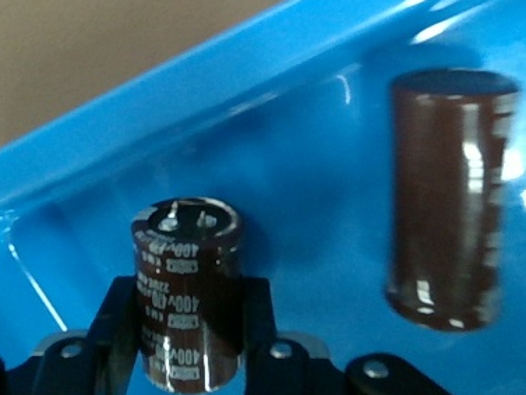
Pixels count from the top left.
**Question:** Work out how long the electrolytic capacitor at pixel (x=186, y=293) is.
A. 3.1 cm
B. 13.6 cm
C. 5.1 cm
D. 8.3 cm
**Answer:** C

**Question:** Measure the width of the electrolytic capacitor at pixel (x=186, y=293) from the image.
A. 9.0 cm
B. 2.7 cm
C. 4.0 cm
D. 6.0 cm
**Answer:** B

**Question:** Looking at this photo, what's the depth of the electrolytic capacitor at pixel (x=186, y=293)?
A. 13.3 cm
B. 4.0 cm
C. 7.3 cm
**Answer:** A

